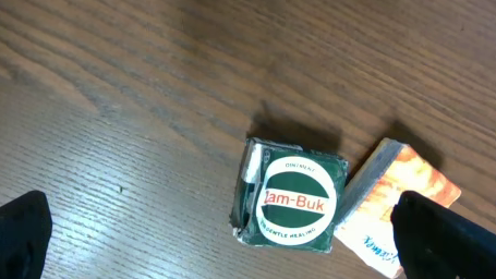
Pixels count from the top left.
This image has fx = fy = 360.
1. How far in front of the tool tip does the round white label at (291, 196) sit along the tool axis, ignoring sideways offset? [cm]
9.5
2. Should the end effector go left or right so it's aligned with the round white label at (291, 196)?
right
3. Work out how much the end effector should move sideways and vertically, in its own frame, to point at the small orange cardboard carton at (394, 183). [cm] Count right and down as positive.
[11.0, 7.9]
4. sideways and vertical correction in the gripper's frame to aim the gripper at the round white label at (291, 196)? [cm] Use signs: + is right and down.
[4.5, 8.3]
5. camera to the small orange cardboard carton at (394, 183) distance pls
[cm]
22.0
